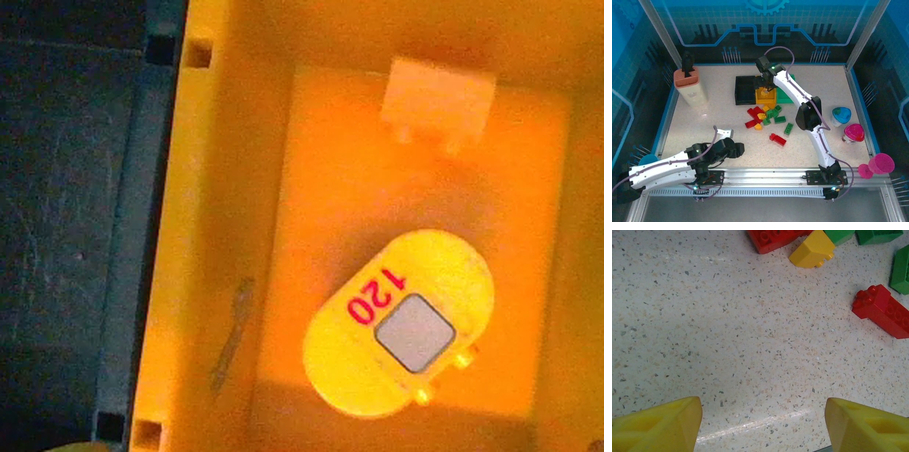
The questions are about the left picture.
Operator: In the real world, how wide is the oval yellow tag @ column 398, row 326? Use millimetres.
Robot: 38 mm
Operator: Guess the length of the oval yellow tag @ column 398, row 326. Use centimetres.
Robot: 6.2 cm
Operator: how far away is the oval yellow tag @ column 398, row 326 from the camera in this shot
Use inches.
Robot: 6.7 in
